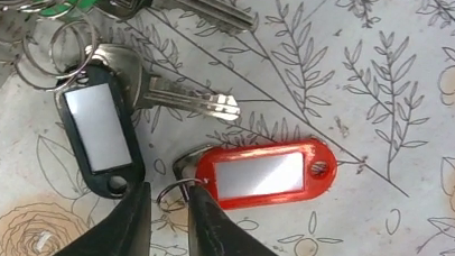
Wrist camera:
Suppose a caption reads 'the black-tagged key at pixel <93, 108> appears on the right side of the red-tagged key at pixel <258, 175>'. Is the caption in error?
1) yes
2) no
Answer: 1
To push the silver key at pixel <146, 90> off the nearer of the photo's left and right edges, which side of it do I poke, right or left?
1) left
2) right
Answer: 2
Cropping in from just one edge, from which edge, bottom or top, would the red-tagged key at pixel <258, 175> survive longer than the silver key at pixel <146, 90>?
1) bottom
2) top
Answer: 2
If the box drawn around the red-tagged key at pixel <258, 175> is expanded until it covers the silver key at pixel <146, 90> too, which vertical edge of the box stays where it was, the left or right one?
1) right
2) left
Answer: 1
